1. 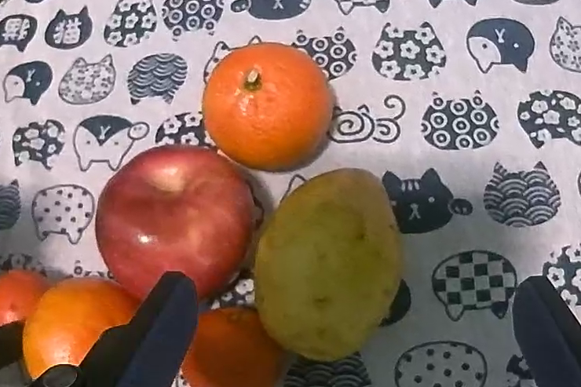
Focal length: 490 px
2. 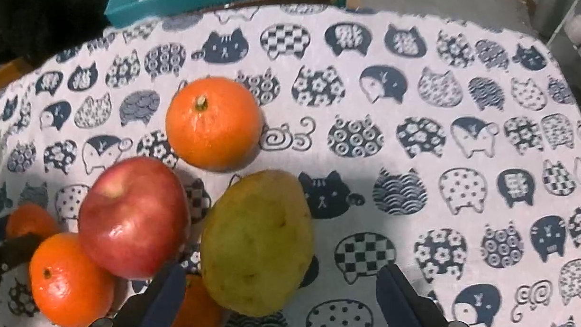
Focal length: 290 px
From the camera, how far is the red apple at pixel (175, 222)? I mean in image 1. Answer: around 180 millimeters
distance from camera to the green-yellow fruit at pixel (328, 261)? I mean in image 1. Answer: around 171 millimeters
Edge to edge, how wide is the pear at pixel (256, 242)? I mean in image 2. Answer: around 56 millimeters
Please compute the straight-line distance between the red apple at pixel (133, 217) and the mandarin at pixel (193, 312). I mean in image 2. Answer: around 58 millimeters
